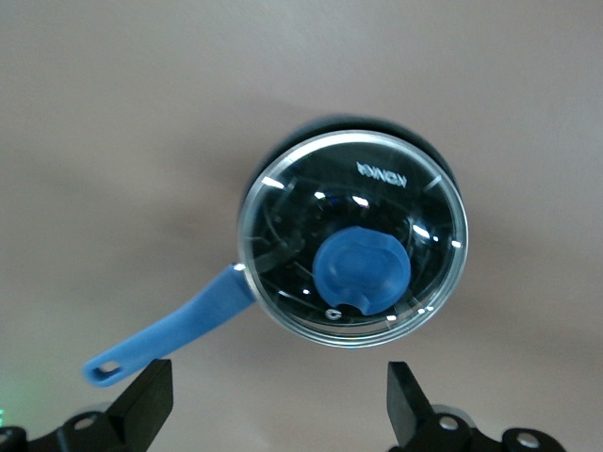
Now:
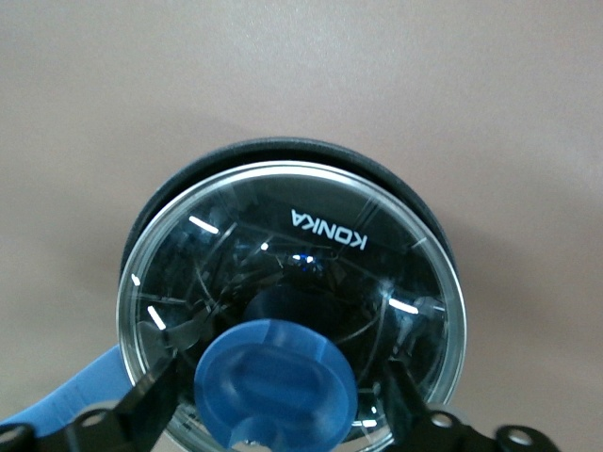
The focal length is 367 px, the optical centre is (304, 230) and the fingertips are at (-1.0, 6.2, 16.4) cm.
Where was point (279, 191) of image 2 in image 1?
[349, 151]
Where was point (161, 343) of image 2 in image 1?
[271, 258]
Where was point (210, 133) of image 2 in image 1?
[277, 113]
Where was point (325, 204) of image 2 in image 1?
[378, 158]
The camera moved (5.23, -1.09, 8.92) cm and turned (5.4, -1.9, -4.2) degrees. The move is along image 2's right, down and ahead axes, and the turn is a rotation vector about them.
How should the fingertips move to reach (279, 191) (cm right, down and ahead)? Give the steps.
Same point in image 1: (349, 151)
Lens distortion: small
Corrected for the turn = (349, 151) rotated by (-5.4, 1.9, 4.2) degrees = (365, 190)
Disparity in x = 365 − 279 = 86 px
Pixels from centre = 365 − 304 = 61 px
Depth = (focal length × move right − pixels from centre × move ahead) ÷ disparity = (367 × 5.23 − 61 × 8.92) ÷ 86 = (1919.41 − 544.12) ÷ 86 = 1375.29 ÷ 86 = 16.0 cm
Right of the camera = (x − centre x) × depth ÷ focal length = (279 − 304) × 16.0 ÷ 367 = -1.1 cm
Down from the camera = (y − centre y) × depth ÷ focal length = (191 − 230) × 16.0 ÷ 367 = -1.7 cm
Offset = (right, down, depth) − fingertips = (-1.1, -1.7, 16.0) − (-1.0, 6.2, 16.4) = (-0.1, -7.9, -0.4) cm
If I closed now, would that point be between the fingertips? no
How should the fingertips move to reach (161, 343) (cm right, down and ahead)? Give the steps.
Same point in image 1: (271, 258)
Lens distortion: small
Corrected for the turn = (271, 258) rotated by (-5.4, 1.9, 4.2) degrees = (280, 291)
Disparity in x = 280 − 161 = 119 px
Pixels from centre = 280 − 304 = -24 px
Depth = (focal length × move right − pixels from centre × move ahead) ÷ disparity = (367 × 5.23 − (-24) × 8.92) ÷ 119 = (1919.41 − (-214.08)) ÷ 119 = 2133.49 ÷ 119 = 17.9 cm
Right of the camera = (x − centre x) × depth ÷ focal length = (161 − 304) × 17.9 ÷ 367 = -7.0 cm
Down from the camera = (y − centre y) × depth ÷ focal length = (343 − 230) × 17.9 ÷ 367 = 5.5 cm
Offset = (right, down, depth) − fingertips = (-7.0, 5.5, 17.9) − (-1.0, 6.2, 16.4) = (-6.0, -0.7, 1.5) cm
If I closed now, would that point be between the fingertips? no
